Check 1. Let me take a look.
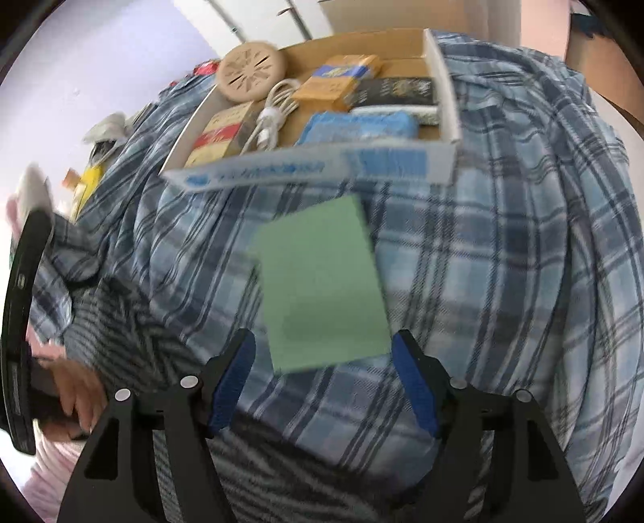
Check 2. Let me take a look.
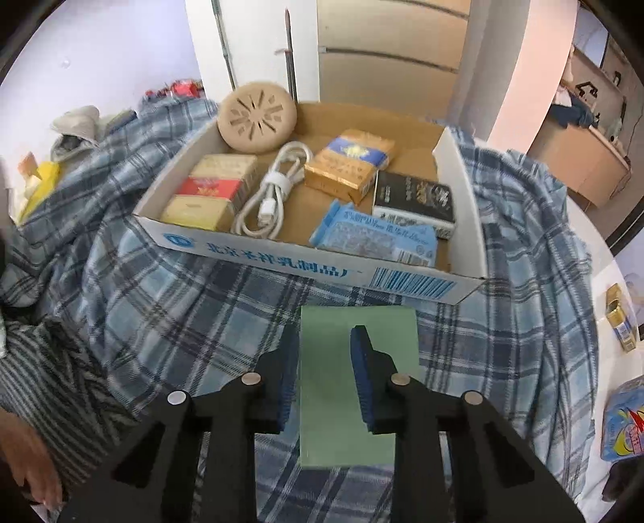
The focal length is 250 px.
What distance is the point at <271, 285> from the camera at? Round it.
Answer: 16 centimetres.
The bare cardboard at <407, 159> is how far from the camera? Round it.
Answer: 23 centimetres.
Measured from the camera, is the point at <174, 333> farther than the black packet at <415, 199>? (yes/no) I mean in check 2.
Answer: No.
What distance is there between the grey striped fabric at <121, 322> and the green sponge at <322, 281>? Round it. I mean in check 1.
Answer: 19 centimetres.
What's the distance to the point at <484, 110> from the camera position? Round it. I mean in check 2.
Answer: 81 centimetres.
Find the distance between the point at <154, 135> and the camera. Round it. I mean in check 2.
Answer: 24 centimetres.
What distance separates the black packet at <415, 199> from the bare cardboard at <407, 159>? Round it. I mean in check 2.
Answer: 9 centimetres.
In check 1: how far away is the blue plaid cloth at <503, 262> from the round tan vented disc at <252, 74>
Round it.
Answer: 29 centimetres.
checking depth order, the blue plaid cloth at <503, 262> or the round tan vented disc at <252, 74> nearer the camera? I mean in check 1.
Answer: The blue plaid cloth.
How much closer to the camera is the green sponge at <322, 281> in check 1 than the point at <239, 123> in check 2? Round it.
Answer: 7 centimetres.
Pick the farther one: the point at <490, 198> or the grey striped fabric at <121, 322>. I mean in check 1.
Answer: The grey striped fabric at <121, 322>.
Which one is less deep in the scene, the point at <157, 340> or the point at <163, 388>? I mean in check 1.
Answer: The point at <163, 388>.
